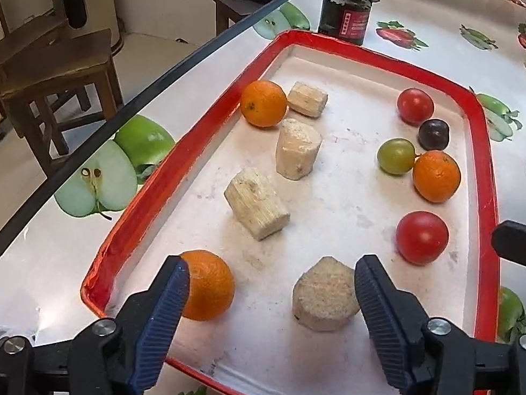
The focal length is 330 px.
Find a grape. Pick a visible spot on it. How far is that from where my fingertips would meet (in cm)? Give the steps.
Where the fingertips would meet: pixel (270, 262), depth ≈ 13.1 cm
Grape: pixel (396, 156), depth ≈ 22.1 cm
Forward = object depth - fingertip depth = 22.1 - 13.1 = 9.0 cm
Right of the fingertips ≈ 8.9 cm
Down from the fingertips ≈ -4.8 cm
Straight-line distance = √(forward² + right² + down²) = √(9.0² + 8.9² + (-4.8)²) = 13.5 cm
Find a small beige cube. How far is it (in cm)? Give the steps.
Pixel: (307, 100)
Edges: (289, 92), (323, 107)
Size in the image = √((323 - 289)² + (107 - 92)²) = 37 px
Real size ≈ 3.0 cm
Distance = focal length · real size / size in the image = 330 · 3.0 / 37 = 26.8 cm
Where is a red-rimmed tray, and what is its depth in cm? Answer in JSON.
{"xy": [256, 355], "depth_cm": 14.9}
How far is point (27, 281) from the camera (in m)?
0.145
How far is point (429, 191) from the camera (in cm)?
20.8
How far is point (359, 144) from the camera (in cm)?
25.1
